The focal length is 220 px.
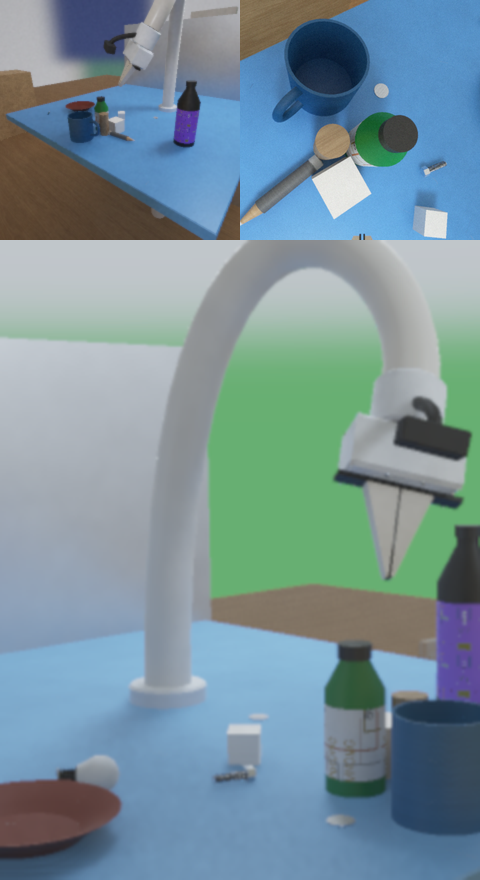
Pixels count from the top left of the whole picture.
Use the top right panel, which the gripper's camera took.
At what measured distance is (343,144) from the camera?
20.7cm

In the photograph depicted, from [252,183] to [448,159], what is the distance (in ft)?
0.87

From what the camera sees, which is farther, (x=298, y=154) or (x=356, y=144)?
(x=298, y=154)

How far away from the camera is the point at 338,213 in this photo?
0.743 ft

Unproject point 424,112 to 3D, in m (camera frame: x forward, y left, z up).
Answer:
(0.326, -0.098, 0.011)

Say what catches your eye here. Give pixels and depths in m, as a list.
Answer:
- bottle [382, 140]: 0.173 m
- mug [322, 68]: 0.298 m
- marker [282, 189]: 0.246 m
- coin [381, 90]: 0.314 m
- cube [430, 222]: 0.264 m
- cylinder [331, 142]: 0.205 m

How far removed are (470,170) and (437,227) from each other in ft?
0.36

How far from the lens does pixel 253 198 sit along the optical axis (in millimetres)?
253

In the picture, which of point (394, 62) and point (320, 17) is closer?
point (394, 62)

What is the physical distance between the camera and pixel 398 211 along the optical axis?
0.29 metres

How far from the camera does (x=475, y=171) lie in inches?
12.87

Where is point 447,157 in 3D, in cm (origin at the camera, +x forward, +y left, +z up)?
(32.1, -13.1, -5.6)

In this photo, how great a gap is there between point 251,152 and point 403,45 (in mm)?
264

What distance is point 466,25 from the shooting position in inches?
14.94

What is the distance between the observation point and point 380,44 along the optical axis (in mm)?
331

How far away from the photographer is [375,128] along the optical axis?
18.9cm

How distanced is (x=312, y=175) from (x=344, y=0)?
3.104ft
